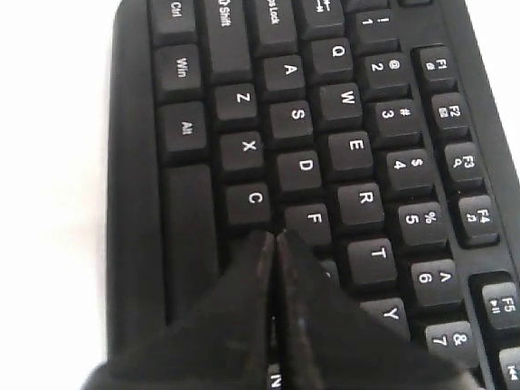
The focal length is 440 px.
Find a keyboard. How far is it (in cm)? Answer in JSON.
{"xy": [342, 144], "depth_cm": 15.8}
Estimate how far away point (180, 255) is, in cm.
14.8
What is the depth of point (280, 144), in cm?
15.9
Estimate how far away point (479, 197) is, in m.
0.152
